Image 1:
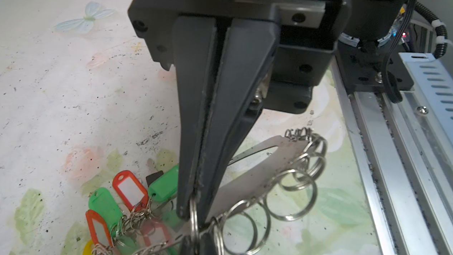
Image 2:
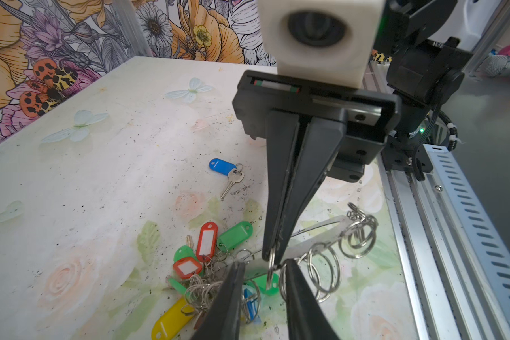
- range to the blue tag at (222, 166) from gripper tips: 24 cm.
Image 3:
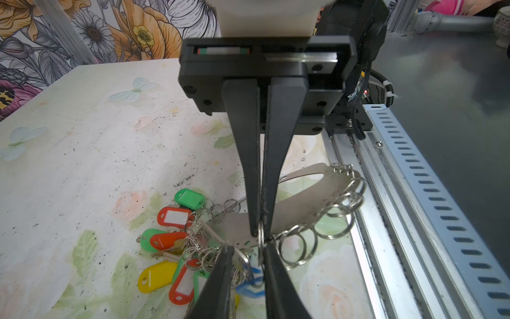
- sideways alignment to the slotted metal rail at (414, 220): 19 cm right.
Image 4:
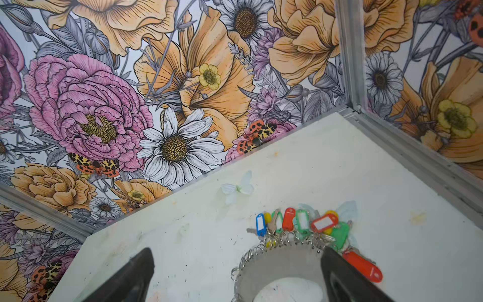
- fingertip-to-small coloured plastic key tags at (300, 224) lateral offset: 12 cm right.
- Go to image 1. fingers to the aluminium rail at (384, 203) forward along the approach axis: 9 cm.
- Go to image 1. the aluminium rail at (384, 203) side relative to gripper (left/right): Right.
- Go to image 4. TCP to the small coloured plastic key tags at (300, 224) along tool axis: 17 cm.
